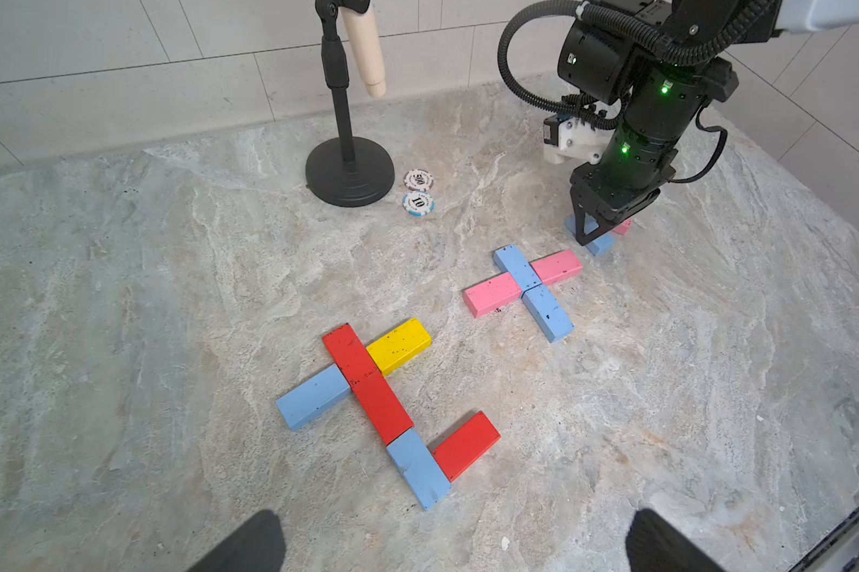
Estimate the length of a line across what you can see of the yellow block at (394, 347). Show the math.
Physical size ≈ 5.8 cm
Edges: (375, 361), (424, 328)
Size in pixels = √((424 − 375)² + (361 − 328)²) = 59 px
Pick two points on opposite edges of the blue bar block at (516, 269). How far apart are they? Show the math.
Physical size ≈ 5.9 cm
Edges: (501, 248), (531, 288)
Size in pixels = √((531 − 501)² + (288 − 248)²) = 50 px
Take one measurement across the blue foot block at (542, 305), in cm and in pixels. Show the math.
Physical size ≈ 6.1 cm
Edges: (532, 289), (563, 336)
Size in pixels = √((563 − 532)² + (336 − 289)²) = 56 px
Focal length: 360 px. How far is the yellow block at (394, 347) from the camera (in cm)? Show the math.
Depth = focal length × physical size / size in pixels = 360 × 5.8 / 59 = 35.4 cm
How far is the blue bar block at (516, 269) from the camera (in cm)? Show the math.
Depth = focal length × physical size / size in pixels = 360 × 5.9 / 50 = 42.5 cm
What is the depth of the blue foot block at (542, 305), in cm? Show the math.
Depth = focal length × physical size / size in pixels = 360 × 6.1 / 56 = 39.2 cm
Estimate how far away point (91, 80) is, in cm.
43.1
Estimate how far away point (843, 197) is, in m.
0.626
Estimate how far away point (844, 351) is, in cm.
44.7
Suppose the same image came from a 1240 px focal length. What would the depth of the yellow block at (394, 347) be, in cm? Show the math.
Depth = focal length × physical size / size in pixels = 1240 × 5.8 / 59 = 121.9 cm
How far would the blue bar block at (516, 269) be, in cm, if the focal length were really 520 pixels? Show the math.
Depth = focal length × physical size / size in pixels = 520 × 5.9 / 50 = 61.4 cm
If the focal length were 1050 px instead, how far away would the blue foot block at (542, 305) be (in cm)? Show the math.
Depth = focal length × physical size / size in pixels = 1050 × 6.1 / 56 = 114.4 cm
